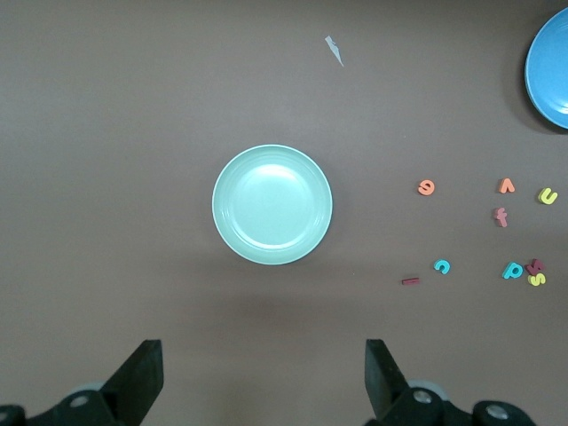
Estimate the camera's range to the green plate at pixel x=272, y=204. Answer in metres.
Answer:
0.581
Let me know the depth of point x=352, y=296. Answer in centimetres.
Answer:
60.3
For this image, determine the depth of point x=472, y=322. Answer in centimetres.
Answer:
60.5
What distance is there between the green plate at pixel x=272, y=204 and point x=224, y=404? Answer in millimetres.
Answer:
378
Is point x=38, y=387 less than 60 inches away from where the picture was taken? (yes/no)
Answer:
yes
